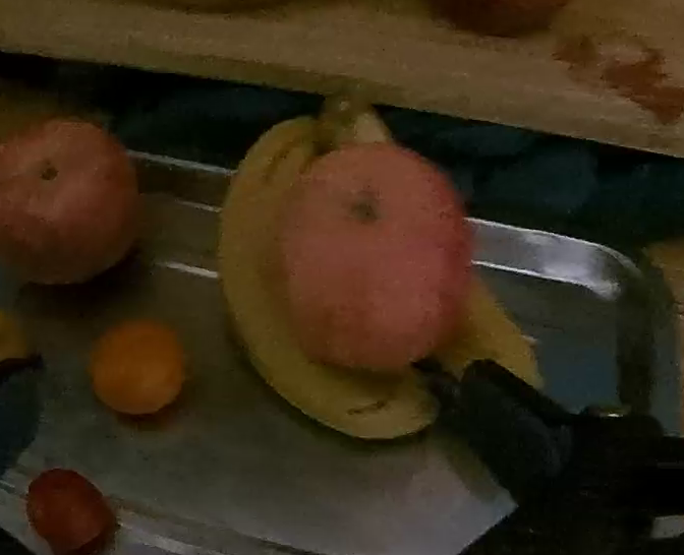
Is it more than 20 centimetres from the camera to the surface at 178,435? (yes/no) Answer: Yes
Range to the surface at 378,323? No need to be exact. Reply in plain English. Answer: Looks like 21 centimetres.
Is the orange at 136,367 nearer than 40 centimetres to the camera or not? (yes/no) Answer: Yes
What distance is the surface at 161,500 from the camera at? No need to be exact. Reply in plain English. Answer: The camera is 24 centimetres from the surface at 161,500.
